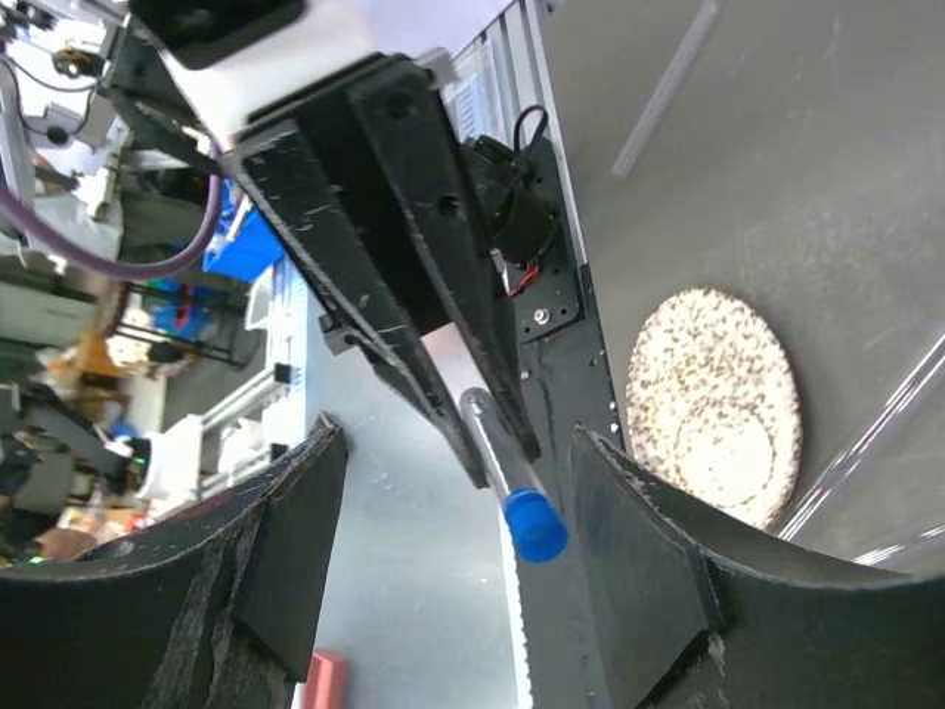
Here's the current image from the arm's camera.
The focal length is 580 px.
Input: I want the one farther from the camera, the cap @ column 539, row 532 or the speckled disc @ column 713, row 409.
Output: the speckled disc
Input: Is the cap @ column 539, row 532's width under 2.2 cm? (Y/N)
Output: Y
